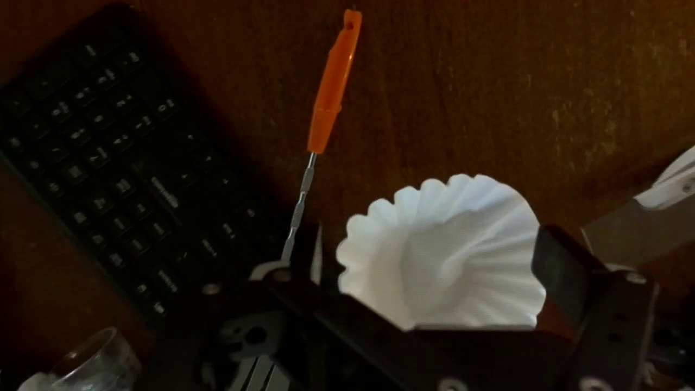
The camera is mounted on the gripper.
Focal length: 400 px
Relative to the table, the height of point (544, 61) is 0.0 centimeters.
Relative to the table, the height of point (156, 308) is 2.5 centimeters.
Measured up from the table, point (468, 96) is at 0.0 centimeters.
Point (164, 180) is 1.8 centimeters above the table.
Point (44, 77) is 2.2 centimeters above the table.
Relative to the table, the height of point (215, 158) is 1.6 centimeters.
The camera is 30.4 centimeters above the table.
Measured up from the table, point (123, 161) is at 2.0 centimeters.
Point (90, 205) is 2.5 centimeters above the table.
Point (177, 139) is 1.7 centimeters above the table.
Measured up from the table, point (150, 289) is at 2.4 centimeters.
